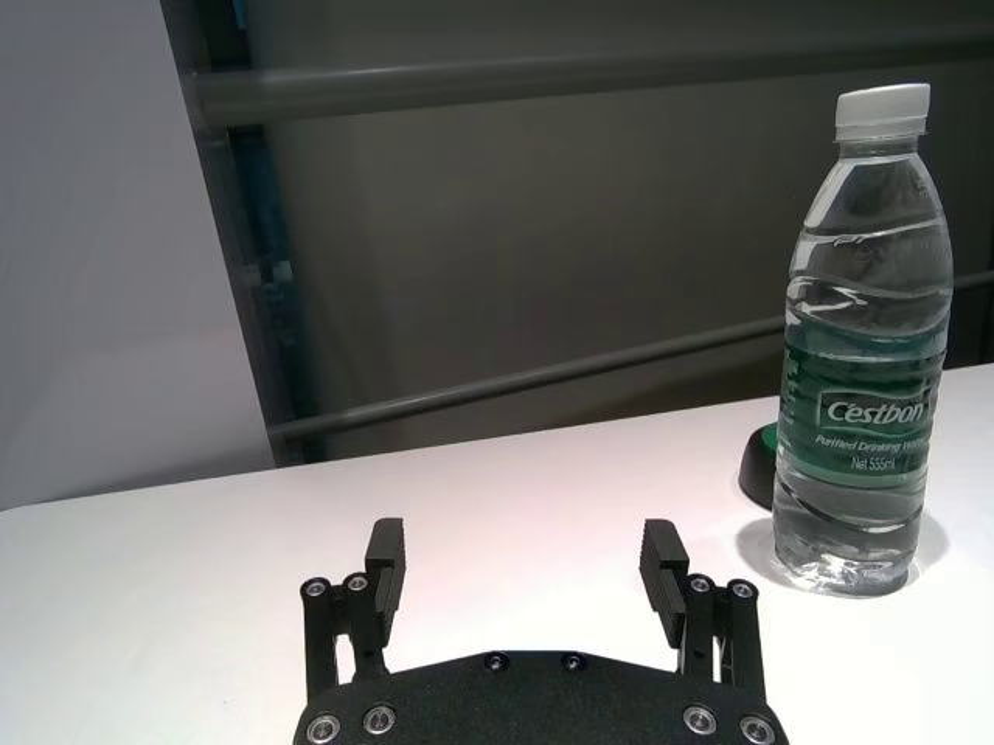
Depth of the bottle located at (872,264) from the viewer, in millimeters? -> 245
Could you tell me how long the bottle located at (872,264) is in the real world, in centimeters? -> 22.7
